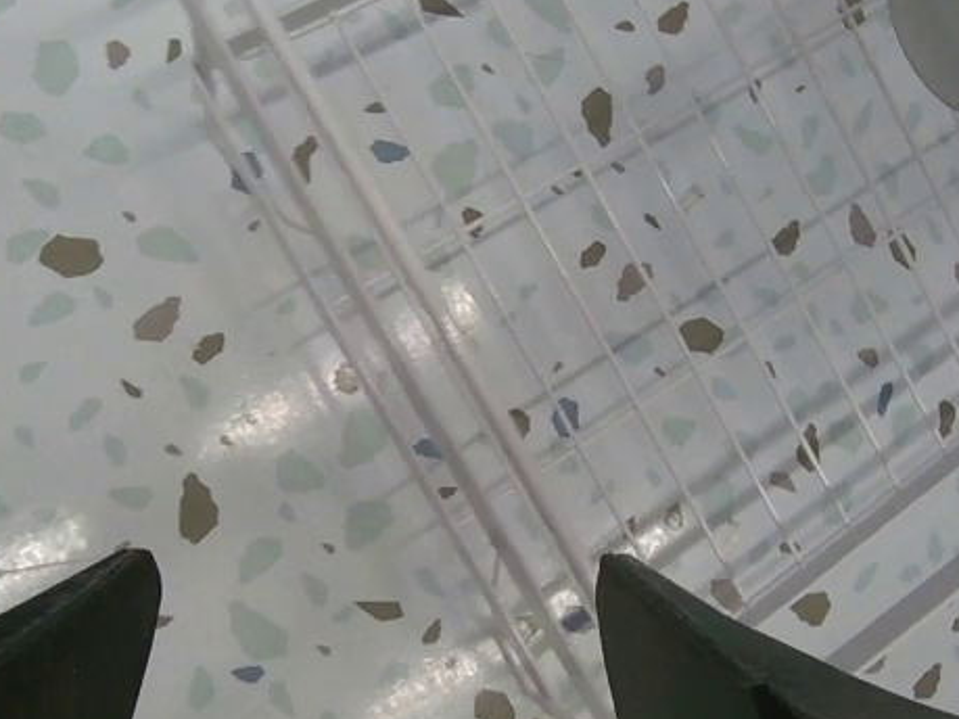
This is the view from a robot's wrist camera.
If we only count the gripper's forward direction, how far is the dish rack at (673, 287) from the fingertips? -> Around 19.5 centimetres
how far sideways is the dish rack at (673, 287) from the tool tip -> 11.7 centimetres to the right
